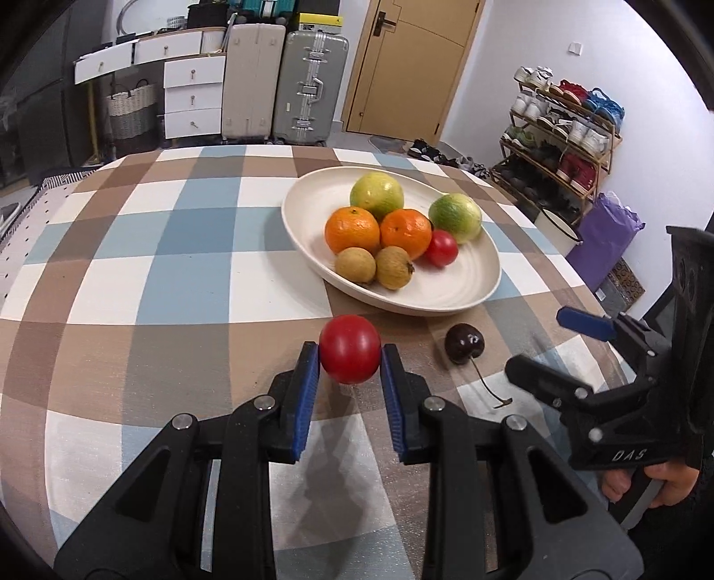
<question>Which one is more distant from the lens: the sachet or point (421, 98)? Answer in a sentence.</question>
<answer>I can't find the sachet in this picture.</answer>
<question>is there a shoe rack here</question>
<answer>Yes.</answer>
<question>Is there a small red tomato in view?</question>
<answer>Yes.</answer>
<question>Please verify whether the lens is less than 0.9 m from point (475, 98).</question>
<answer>No.</answer>
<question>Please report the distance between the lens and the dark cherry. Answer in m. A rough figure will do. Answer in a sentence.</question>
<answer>The depth is 0.18 m.</answer>
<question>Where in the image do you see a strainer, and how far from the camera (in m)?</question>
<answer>The camera can't see the strainer from here.</answer>
